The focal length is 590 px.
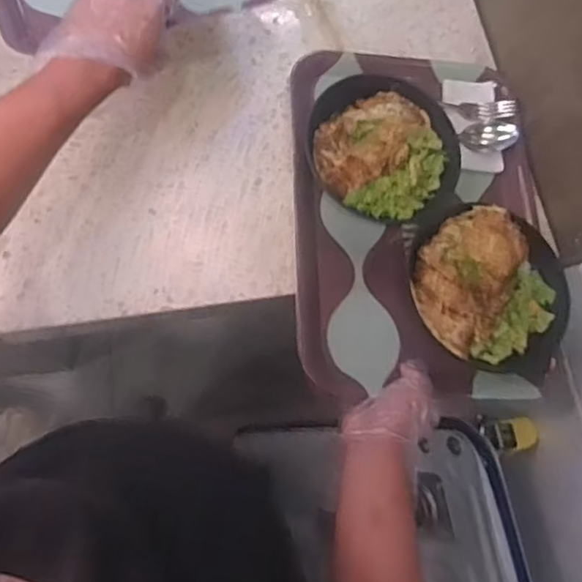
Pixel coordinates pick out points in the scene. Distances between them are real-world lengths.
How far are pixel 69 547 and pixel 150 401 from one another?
129.5 centimetres

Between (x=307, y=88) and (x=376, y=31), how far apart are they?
151 mm

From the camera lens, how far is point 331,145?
26.15 inches

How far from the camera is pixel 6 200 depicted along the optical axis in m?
0.43

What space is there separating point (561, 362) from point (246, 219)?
1.431 ft

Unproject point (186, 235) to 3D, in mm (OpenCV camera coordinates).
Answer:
(-125, -68, 674)

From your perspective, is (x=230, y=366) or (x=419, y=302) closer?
(x=419, y=302)

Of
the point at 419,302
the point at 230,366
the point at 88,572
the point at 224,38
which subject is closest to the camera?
the point at 88,572

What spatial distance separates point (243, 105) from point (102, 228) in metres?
0.24

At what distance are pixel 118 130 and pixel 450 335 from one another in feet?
1.46

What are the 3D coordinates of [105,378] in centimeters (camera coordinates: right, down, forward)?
(-48.8, 21.7, 152.0)

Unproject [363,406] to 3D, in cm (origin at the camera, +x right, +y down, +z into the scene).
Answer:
(7.0, 11.4, 65.0)

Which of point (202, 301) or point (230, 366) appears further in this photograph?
point (230, 366)

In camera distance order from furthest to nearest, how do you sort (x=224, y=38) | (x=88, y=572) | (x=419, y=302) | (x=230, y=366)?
1. (x=230, y=366)
2. (x=224, y=38)
3. (x=419, y=302)
4. (x=88, y=572)

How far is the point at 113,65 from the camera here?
1.593ft

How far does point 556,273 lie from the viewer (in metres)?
0.71

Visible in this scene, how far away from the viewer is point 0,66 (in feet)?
2.16

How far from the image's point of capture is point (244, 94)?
72.4 cm

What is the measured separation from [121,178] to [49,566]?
1.580ft

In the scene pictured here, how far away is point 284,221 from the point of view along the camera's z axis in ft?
2.30

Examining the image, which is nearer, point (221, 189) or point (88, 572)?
point (88, 572)

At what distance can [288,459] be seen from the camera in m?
1.39

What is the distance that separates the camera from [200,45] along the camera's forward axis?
0.72 m
